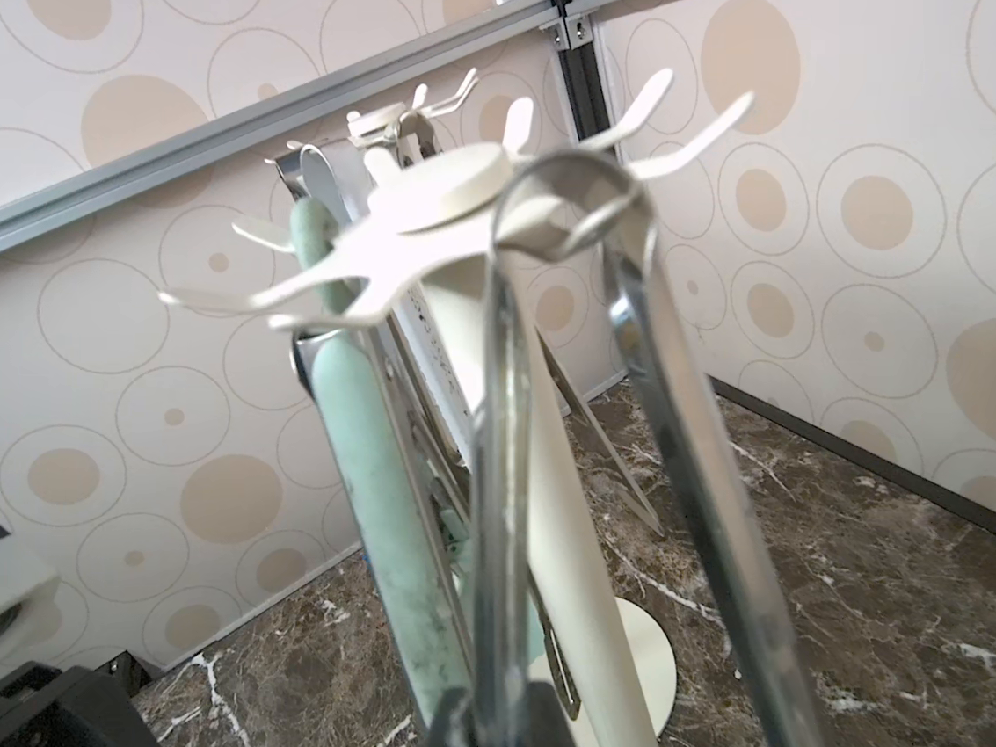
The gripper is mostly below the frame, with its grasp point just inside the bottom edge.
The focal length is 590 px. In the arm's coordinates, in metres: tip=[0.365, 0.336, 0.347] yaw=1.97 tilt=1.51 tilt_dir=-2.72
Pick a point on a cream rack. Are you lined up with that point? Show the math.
Cream rack: at (461, 194)
Spot straight below the gripper: (501, 716)
Error right in the picture ≈ 0.013 m (as if seen from straight overhead; perspective puts the point's pixel left of the landing spot)
Error up in the picture ≈ 0.041 m
Picture right, in the arm's axes = (cos(yaw), sin(yaw)) = (cos(1.97), sin(1.97)) = (-0.389, 0.921)
Picture up, in the arm's axes = (-sin(yaw), cos(yaw)) = (-0.921, -0.389)
Move = error right × picture right + error up × picture up = 0.013 × (-0.389, 0.921) + 0.041 × (-0.921, -0.389) = (-0.043, -0.004) m
New position = tip + move = (0.365, 0.336) + (-0.043, -0.004) = (0.322, 0.332) m
Distance to move = √((-0.043)² + (-0.004)²) = 0.043 m
Lined up (within 0.02 m)? 0.043 ≥ 0.02, so no
